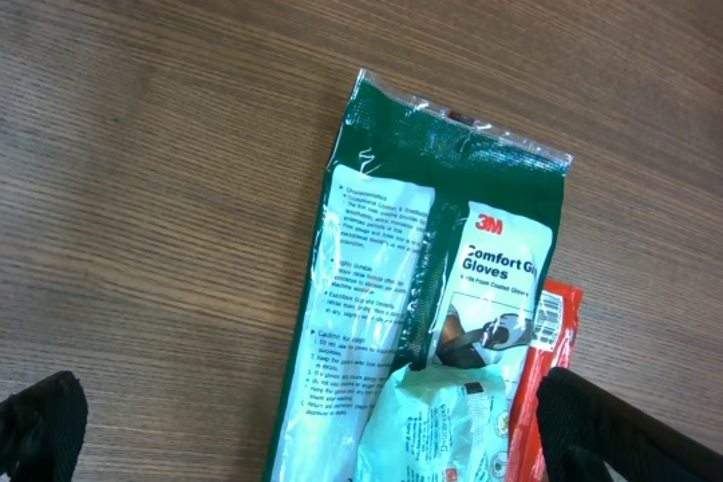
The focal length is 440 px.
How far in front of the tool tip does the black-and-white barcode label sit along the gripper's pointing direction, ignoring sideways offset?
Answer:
12.6 cm
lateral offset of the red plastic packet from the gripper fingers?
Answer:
13.2 cm right
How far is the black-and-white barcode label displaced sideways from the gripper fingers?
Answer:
13.0 cm right
